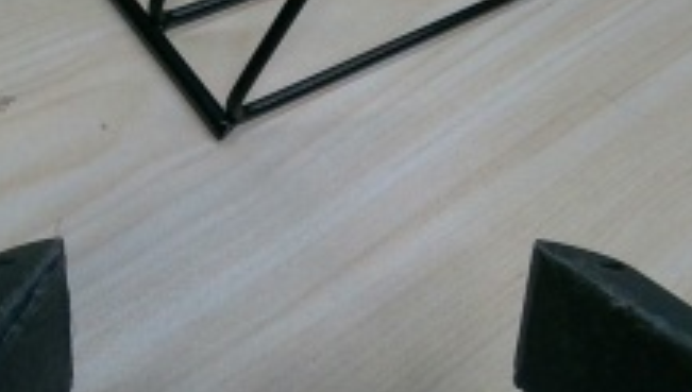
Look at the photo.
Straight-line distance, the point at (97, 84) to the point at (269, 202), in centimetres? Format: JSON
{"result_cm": 4.9}
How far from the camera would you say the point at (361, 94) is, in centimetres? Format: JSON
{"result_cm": 17.1}
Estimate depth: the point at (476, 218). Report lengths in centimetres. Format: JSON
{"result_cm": 16.0}
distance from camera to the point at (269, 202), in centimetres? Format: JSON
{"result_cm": 14.8}
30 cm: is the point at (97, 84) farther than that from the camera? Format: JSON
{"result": false}
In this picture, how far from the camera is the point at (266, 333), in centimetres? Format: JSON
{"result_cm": 13.2}
